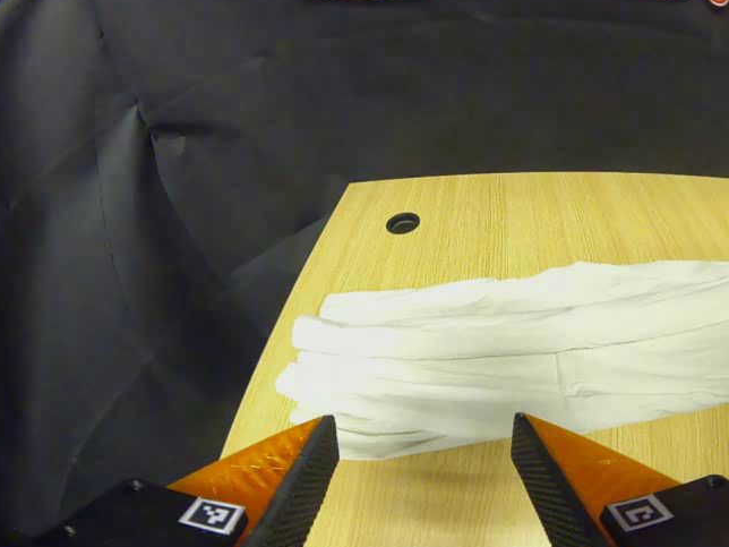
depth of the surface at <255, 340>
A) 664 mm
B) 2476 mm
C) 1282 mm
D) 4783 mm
A
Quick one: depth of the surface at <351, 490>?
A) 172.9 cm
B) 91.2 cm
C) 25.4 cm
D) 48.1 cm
C
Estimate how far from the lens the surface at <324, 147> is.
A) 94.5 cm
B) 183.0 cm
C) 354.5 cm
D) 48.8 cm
D
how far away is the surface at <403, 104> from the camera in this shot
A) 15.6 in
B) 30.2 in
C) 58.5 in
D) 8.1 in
A
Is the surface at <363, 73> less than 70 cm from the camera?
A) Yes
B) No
A
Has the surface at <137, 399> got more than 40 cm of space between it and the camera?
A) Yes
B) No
A
